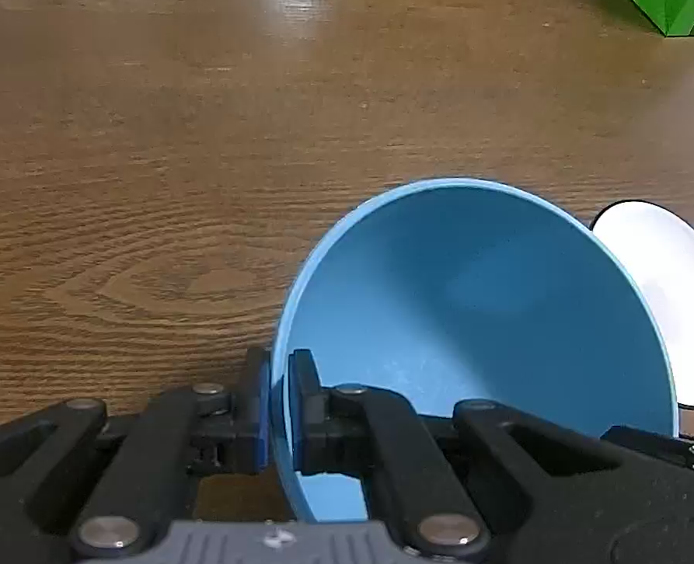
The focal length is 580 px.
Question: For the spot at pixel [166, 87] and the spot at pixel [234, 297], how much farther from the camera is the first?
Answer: Just about 4.8 centimetres.

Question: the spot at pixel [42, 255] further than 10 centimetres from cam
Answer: yes

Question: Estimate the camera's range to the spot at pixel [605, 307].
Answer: That's 21.0 centimetres.

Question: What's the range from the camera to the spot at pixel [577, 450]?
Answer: 8.2 centimetres.

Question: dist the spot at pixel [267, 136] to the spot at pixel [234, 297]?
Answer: The distance is about 10.3 centimetres.

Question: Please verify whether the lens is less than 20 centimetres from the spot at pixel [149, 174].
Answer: no

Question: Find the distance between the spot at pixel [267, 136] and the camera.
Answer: 32.1 centimetres.

